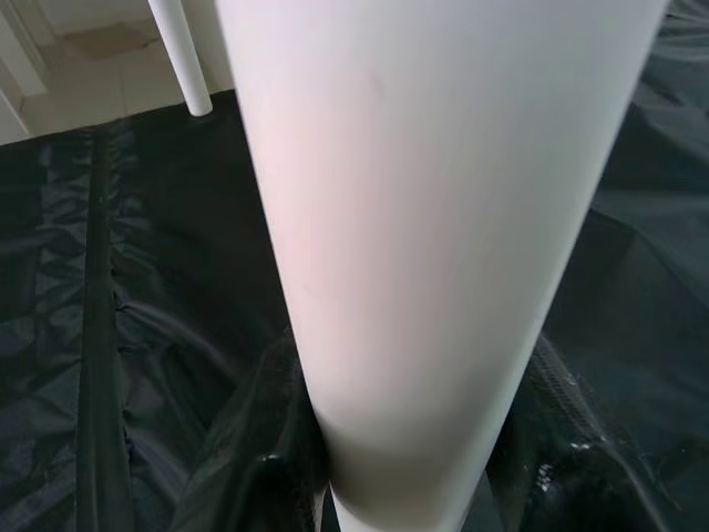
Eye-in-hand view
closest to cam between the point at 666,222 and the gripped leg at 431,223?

The gripped leg at 431,223.

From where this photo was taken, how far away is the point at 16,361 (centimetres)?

25.3 centimetres.

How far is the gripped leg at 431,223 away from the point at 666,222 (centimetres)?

32.9 centimetres.

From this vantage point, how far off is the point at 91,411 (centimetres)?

22.8 centimetres.

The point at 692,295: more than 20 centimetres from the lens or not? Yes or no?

Yes.

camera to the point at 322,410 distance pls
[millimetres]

63 millimetres.

